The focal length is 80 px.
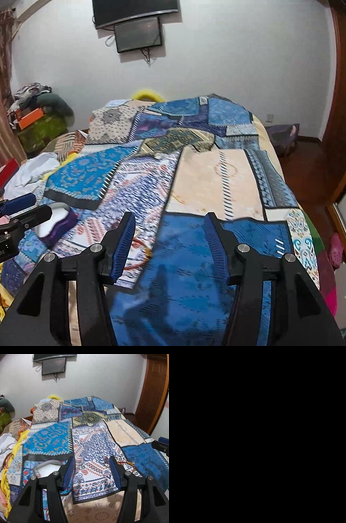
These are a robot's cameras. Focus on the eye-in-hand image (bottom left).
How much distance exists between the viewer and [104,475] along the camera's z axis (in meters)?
0.179

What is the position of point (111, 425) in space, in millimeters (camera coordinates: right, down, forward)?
(139, -68, 391)

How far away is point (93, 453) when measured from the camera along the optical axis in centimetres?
23.1

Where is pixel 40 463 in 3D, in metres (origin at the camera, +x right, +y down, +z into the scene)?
(-0.134, 0.077, 0.208)

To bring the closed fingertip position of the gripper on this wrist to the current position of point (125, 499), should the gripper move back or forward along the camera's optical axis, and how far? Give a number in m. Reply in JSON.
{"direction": "back", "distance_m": 0.089}

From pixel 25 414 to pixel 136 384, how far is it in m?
2.676

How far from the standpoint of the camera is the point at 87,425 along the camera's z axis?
15.68 inches

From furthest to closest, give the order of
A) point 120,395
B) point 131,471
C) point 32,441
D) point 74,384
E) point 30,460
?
1. point 120,395
2. point 74,384
3. point 32,441
4. point 30,460
5. point 131,471

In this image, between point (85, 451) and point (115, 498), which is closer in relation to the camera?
point (115, 498)

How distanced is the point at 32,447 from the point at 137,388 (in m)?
2.411

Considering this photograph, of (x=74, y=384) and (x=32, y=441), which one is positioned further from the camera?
(x=74, y=384)

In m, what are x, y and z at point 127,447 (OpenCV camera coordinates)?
(0.149, 0.031, 0.250)

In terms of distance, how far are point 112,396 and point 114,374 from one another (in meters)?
0.536

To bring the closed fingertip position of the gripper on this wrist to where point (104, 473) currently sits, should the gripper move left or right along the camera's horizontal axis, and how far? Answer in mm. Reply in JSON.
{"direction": "right", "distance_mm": 38}

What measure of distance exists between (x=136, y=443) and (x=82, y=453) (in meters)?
0.225

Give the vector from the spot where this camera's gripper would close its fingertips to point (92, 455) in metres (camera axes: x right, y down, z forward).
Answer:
(0.010, 0.015, 0.095)

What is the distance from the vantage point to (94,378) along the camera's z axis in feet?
3.837

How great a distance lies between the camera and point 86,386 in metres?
1.260

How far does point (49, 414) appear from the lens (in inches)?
21.22

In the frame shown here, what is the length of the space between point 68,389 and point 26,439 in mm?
1215

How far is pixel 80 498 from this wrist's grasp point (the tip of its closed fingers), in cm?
9.4

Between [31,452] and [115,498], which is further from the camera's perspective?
[31,452]

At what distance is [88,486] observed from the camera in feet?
0.516

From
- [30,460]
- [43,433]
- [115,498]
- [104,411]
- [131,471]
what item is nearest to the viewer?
[115,498]

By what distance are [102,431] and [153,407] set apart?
71.81 inches

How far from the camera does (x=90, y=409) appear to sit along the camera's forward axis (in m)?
0.676

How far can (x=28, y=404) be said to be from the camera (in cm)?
114.0
